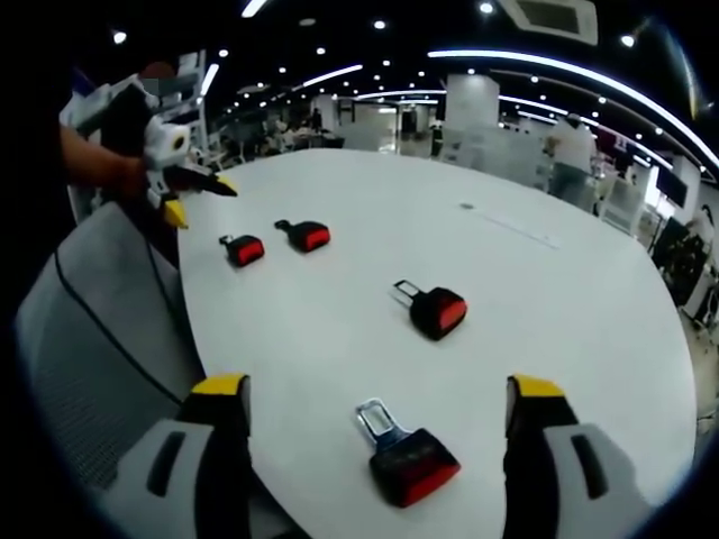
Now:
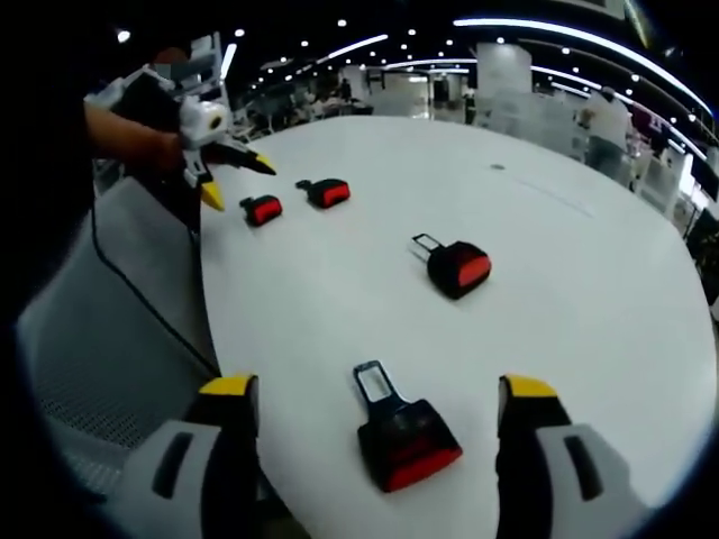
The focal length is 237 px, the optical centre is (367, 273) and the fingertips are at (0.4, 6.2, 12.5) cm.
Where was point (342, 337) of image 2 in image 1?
[335, 380]
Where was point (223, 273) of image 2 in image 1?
[209, 313]
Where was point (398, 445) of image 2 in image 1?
[408, 466]
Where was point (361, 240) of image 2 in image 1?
[344, 286]
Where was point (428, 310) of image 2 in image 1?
[413, 352]
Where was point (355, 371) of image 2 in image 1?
[358, 410]
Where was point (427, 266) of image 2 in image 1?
[409, 311]
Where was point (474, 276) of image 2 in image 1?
[453, 319]
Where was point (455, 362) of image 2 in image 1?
[443, 395]
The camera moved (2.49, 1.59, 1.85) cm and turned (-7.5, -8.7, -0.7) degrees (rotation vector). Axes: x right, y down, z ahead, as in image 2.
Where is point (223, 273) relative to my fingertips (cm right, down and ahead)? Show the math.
Match in image 1: (209, 313)
Lens distortion: too large to triangulate
Depth by eye ~ 26.6 cm
Right of the camera ~ -18.7 cm
Down from the camera ~ -0.1 cm
From the fingertips = (right, down, depth) - fingertips = (-18.7, -0.1, 26.6) - (0.4, 6.2, 12.5) = (-19.1, -6.3, 14.1) cm
Is that point where the fingertips would close? no
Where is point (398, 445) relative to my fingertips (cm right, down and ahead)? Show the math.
Match in image 1: (408, 466)
Lens distortion: too large to triangulate
Depth by eye ~ 9.7 cm
Right of the camera ~ 1.6 cm
Down from the camera ~ 8.8 cm
From the fingertips = (right, down, depth) - fingertips = (1.6, 8.8, 9.7) - (0.4, 6.2, 12.5) = (1.2, 2.6, -2.8) cm
Is that point where the fingertips would close? no
